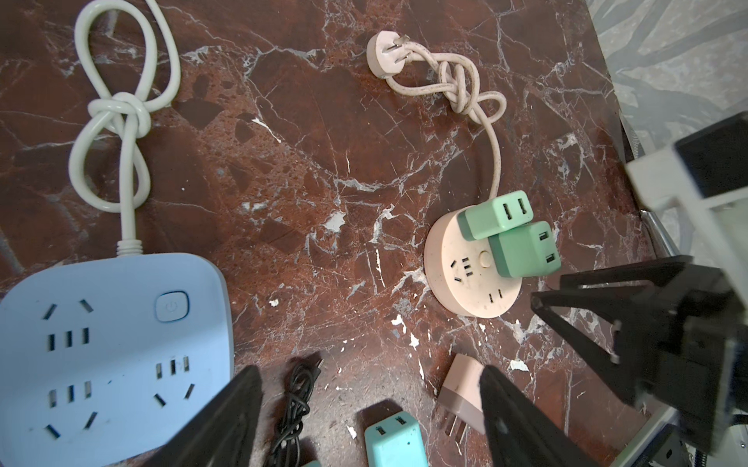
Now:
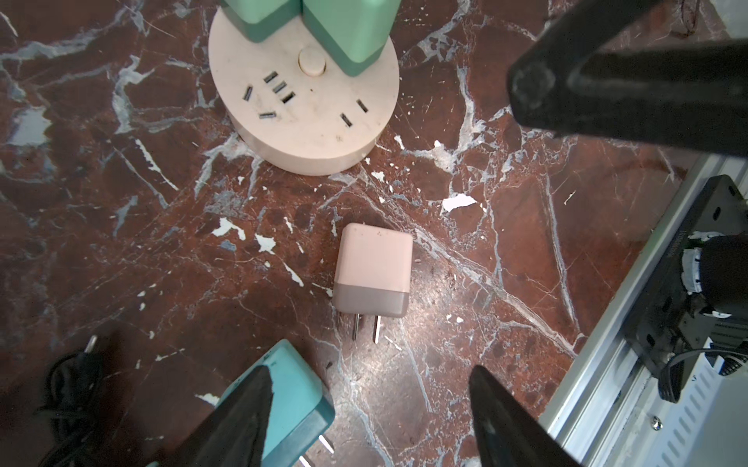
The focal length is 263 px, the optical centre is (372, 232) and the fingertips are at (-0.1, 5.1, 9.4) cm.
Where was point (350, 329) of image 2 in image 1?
[437, 423]
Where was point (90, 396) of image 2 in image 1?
[307, 395]
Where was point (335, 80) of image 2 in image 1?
[492, 273]
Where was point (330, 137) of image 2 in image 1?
[481, 305]
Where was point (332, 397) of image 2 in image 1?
out of view
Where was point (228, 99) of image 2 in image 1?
[444, 263]
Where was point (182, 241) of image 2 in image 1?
[375, 319]
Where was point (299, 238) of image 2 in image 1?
[431, 346]
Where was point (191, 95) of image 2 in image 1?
[409, 237]
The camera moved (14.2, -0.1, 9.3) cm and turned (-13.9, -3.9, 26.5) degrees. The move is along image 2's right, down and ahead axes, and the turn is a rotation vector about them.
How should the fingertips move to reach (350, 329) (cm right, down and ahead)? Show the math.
Match in image 1: (437, 423)
Lens distortion: small
Without the rotation = (437, 423) rotated by (13.9, 3.9, -26.5) degrees = (506, 298)
Disparity in x = 506 − 350 = 156 px
Pixels from centre = 506 − 372 = 134 px
Depth = (focal length × move right − pixels from centre × move ahead) / disparity = (263 × 14.2 − 134 × 9.3) / 156 = (3734.6 − 1246.2) / 156 = 2488.4 / 156 = 16.0 cm
Right of the camera ≈ -1.3 cm
Down from the camera ≈ 5.5 cm
Offset = (right, down, depth) − fingertips = (-1.3, 5.5, 16.0) − (-0.1, 5.1, 9.4) = (-1.2, 0.4, 6.6) cm
Between the fingers? no
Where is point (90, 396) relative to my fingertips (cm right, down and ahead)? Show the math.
Match in image 1: (307, 395)
Lens distortion: small
Without the rotation = (307, 395) rotated by (13.9, 3.9, -26.5) degrees = (388, 324)
Disparity in x = 388 − 90 = 298 px
Pixels from centre = 388 − 372 = 16 px
Depth = (focal length × move right − pixels from centre × move ahead) / disparity = (263 × 14.2 − 16 × 9.3) / 298 = (3734.6 − 148.8) / 298 = 3585.8 / 298 = 12.0 cm
Right of the camera ≈ -12.9 cm
Down from the camera ≈ 7.1 cm
Offset = (right, down, depth) − fingertips = (-12.9, 7.1, 12.0) − (-0.1, 5.1, 9.4) = (-12.8, 2.0, 2.6) cm
Between the fingers? no
